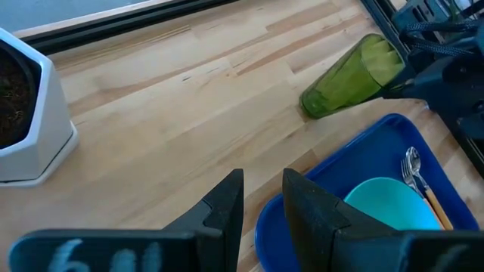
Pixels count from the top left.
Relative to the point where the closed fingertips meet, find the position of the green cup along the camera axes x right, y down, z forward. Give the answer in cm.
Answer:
(14.6, -10.8, 24.1)
